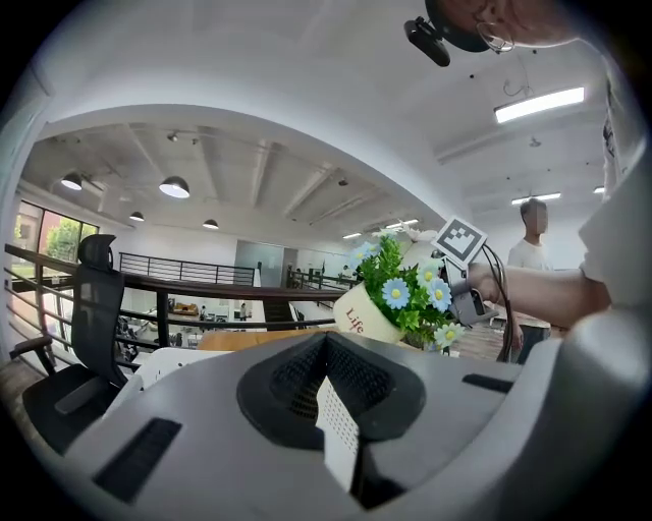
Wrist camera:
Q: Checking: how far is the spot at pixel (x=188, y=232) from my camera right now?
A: about 4.70 metres
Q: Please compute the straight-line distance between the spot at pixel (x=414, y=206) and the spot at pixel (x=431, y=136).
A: about 1.58 metres
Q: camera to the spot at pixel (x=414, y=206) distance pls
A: about 1.86 metres
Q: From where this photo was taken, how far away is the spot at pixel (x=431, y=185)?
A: about 1.97 metres
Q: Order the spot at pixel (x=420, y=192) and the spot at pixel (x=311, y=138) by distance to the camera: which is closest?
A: the spot at pixel (x=311, y=138)
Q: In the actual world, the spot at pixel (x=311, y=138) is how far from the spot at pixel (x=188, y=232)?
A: about 6.32 metres
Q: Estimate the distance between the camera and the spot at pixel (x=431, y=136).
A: about 1.96 metres
